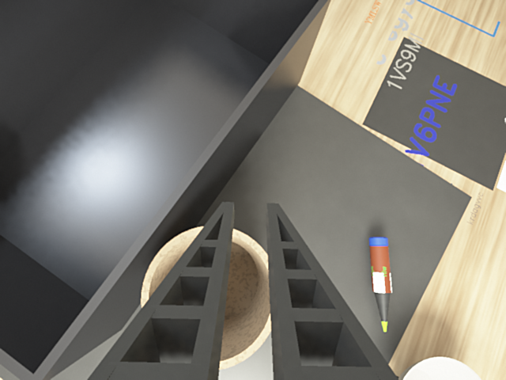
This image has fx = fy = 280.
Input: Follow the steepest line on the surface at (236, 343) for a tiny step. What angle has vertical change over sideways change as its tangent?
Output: 89 degrees
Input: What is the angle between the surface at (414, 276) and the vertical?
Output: 90 degrees
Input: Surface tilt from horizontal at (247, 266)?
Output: 0 degrees
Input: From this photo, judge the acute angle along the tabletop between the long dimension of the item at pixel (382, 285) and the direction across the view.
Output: 89 degrees
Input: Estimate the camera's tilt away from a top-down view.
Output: 13 degrees
